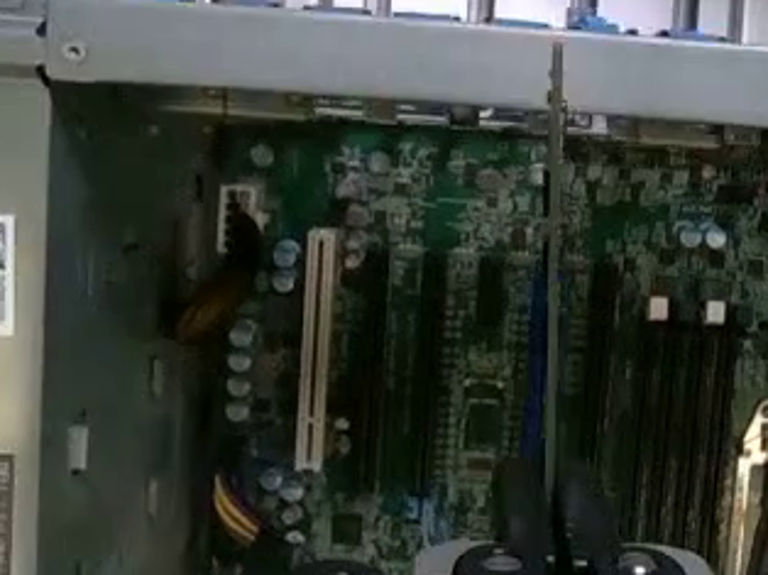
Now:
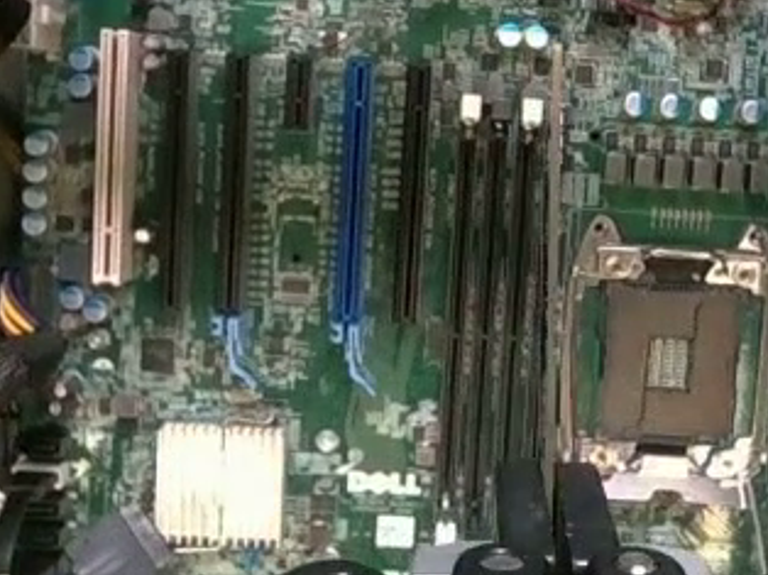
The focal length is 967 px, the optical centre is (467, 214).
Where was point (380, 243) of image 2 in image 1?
[560, 425]
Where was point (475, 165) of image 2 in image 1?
[654, 353]
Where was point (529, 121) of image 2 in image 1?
[712, 320]
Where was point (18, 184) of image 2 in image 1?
[222, 373]
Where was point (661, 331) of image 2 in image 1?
out of view
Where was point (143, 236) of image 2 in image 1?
[342, 424]
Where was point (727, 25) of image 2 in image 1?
out of view
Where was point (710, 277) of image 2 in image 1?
out of view
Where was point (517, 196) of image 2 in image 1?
[691, 383]
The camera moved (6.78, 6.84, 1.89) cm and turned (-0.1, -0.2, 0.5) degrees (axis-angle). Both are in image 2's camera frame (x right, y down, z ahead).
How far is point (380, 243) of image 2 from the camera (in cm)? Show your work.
Same point in image 1: (560, 425)
Lens distortion: small
Corrected for the turn = (560, 425) rotated by (0.1, 0.2, -0.5) degrees = (565, 422)
Disparity in x = 565 - 380 = 185 px
Pixels from centre = 565 - 467 = 98 px
Depth = (focal length · move right - pixels from centre · move ahead) / disparity = (967 · 6.78 - 98 · 1.89) / 185 = (6556.26 - 185.22) / 185 = 6371.04 / 185 = 34.4 cm
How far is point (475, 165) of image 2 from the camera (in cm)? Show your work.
Same point in image 1: (654, 353)
Lens distortion: small
Corrected for the turn = (654, 353) rotated by (0.1, 0.2, -0.5) degrees = (659, 350)
Disparity in y = 350 - 165 = 185 px
Pixels from centre = 350 - 214 = 136 px
Depth = (focal length · move down - pixels from centre · move ahead) / disparity = (967 · 6.84 - 136 · 1.89) / 185 = (6614.28 - 257.04) / 185 = 6357.24 / 185 = 34.4 cm
